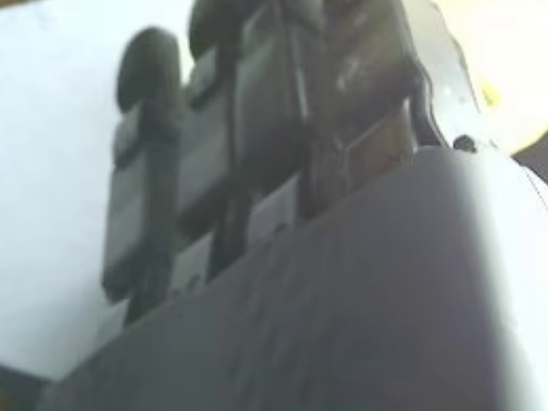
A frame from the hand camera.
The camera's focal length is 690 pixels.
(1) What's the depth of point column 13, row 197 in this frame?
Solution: 34.9 cm
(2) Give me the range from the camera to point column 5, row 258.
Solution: 39.3 cm
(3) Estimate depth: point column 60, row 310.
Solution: 48.6 cm
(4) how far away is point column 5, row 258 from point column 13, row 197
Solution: 6.0 cm
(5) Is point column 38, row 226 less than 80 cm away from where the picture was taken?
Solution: yes
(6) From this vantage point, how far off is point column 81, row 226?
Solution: 40.9 cm
